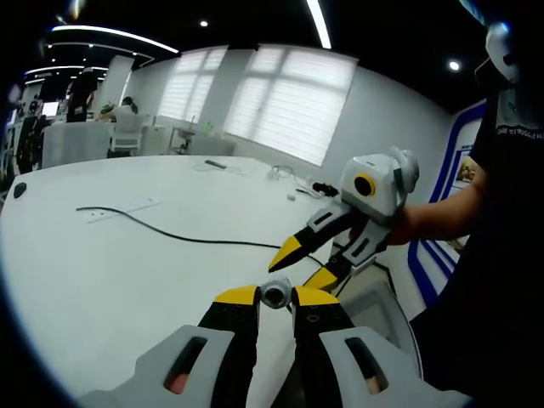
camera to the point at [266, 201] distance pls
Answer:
approximately 0.93 m
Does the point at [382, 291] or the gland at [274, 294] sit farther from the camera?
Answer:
the point at [382, 291]
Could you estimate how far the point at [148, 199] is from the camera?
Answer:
approximately 0.53 m
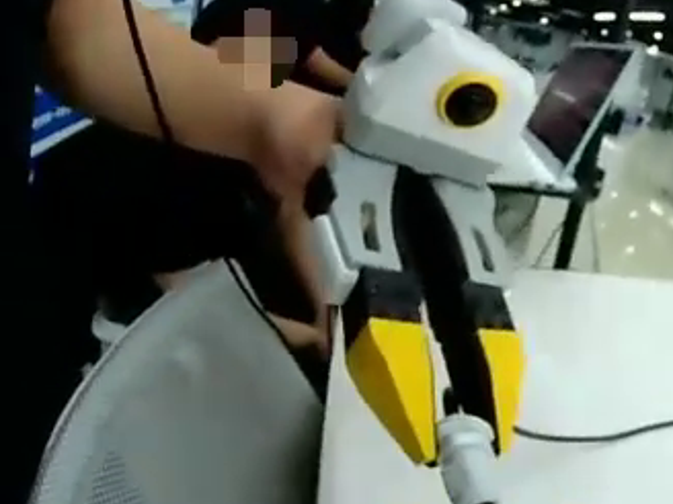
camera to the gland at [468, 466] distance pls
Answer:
approximately 0.12 m
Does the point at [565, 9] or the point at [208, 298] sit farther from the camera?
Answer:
the point at [565, 9]
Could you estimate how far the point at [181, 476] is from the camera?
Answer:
approximately 0.26 m
